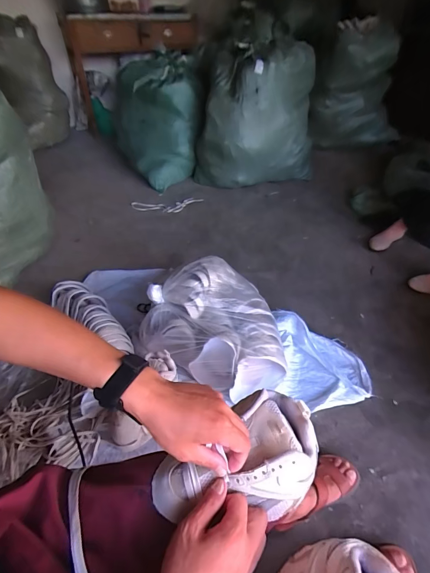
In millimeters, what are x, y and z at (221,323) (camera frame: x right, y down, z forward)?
(19, 110, 929)

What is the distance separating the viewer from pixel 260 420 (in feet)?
1.355

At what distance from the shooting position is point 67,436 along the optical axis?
839mm

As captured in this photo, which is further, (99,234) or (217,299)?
(99,234)

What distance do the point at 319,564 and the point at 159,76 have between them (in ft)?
5.657

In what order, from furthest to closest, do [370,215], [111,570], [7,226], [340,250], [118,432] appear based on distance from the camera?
[370,215], [340,250], [7,226], [118,432], [111,570]

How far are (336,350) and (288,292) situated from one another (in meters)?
0.316

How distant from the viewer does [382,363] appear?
1.056 m

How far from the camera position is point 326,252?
4.694 ft

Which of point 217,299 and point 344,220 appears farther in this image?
point 344,220

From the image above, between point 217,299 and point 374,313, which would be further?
point 374,313

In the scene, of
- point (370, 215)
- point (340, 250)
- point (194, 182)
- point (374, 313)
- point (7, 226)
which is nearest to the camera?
point (7, 226)

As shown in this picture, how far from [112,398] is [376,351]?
1017 mm

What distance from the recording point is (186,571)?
288 millimetres

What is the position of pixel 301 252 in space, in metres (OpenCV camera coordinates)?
(0.398, -0.154, 1.440)

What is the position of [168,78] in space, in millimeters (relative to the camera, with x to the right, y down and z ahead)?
(-225, -1016, 1531)

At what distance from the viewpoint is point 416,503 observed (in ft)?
2.507

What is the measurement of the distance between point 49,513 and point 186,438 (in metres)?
0.198

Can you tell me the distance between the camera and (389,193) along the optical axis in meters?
1.636

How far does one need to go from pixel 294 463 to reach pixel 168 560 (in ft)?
0.517

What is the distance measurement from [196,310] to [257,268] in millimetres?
548

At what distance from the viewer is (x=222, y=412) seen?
0.346 meters

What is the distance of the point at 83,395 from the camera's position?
2.842ft
